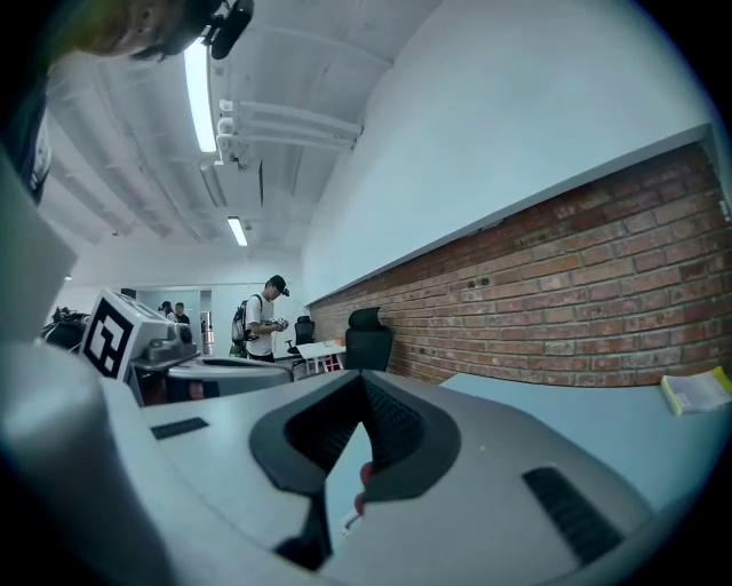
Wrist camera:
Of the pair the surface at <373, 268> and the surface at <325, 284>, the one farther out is the surface at <325, 284>.
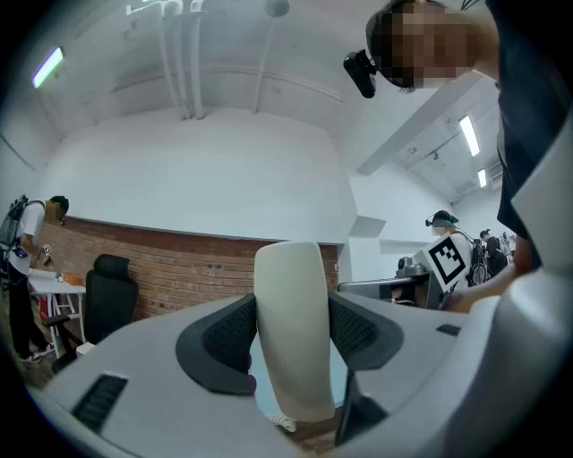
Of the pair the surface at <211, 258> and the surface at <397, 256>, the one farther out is the surface at <397, 256>.
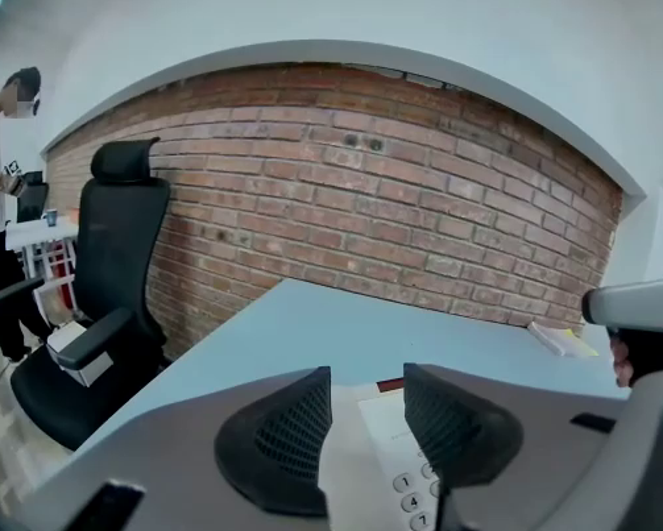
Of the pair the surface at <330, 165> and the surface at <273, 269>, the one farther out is the surface at <273, 269>.
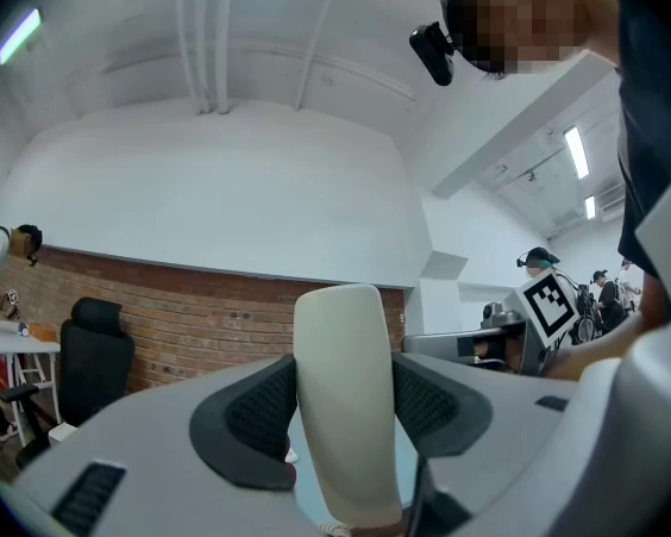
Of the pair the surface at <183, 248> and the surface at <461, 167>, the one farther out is the surface at <461, 167>.
